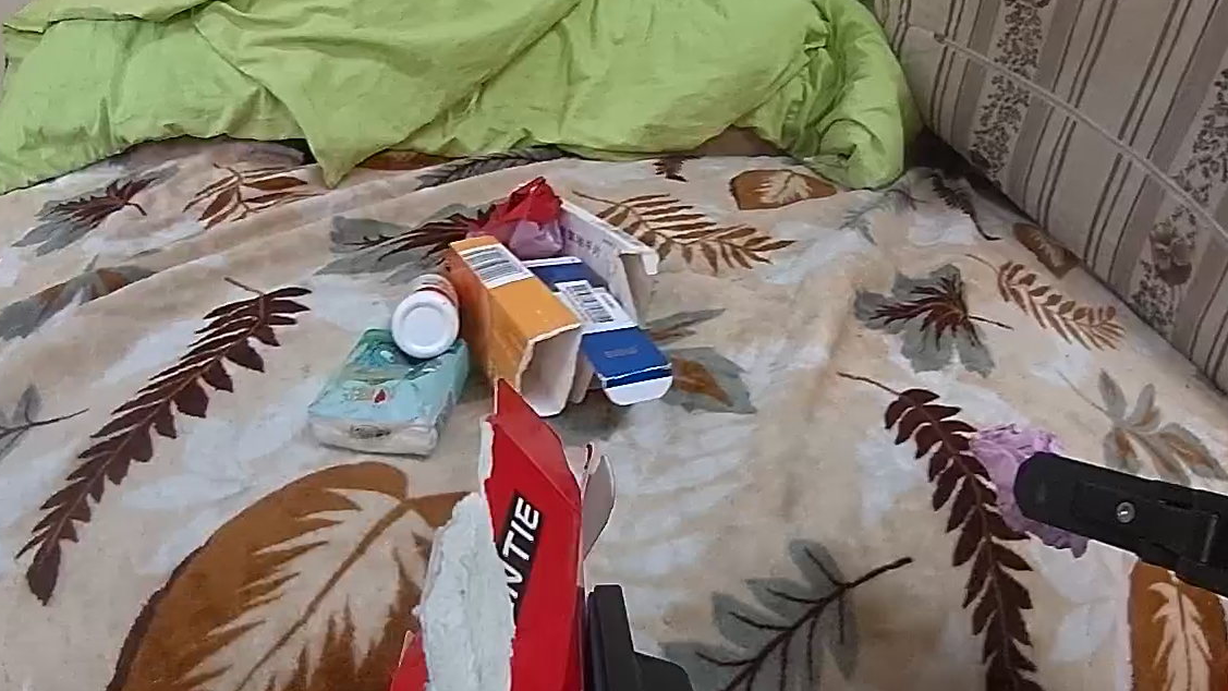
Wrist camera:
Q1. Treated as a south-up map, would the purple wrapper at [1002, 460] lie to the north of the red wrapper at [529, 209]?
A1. yes

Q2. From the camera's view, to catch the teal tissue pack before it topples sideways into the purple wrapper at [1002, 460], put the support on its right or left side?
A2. right

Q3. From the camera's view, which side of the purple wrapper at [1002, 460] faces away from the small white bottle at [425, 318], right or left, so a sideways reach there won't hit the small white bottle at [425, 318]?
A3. right

